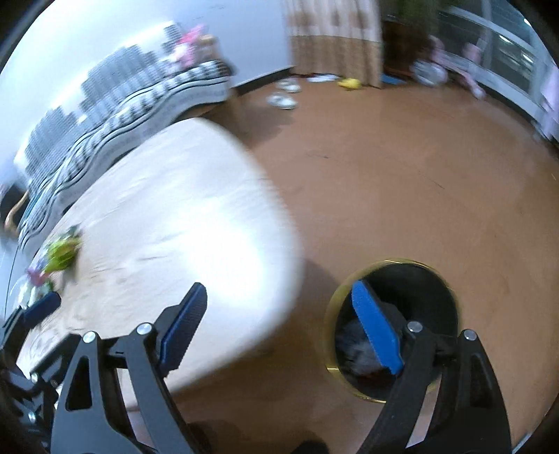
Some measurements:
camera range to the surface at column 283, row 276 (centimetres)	16.6
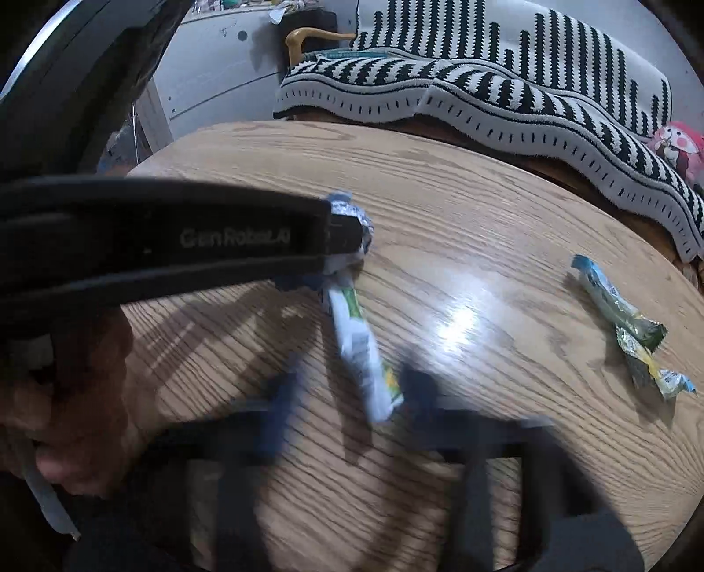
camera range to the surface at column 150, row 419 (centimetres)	11.0
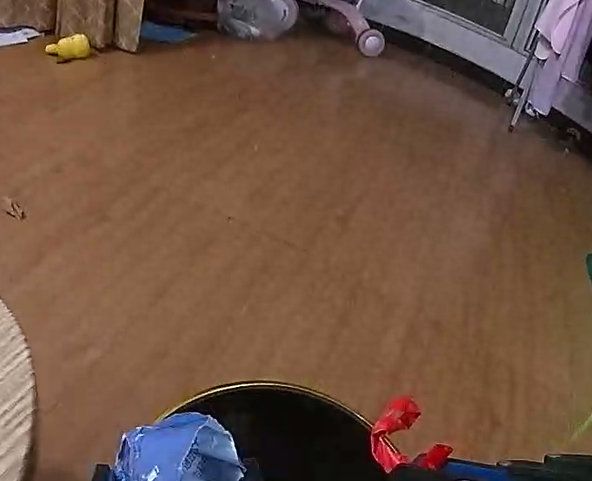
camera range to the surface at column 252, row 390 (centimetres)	39.2
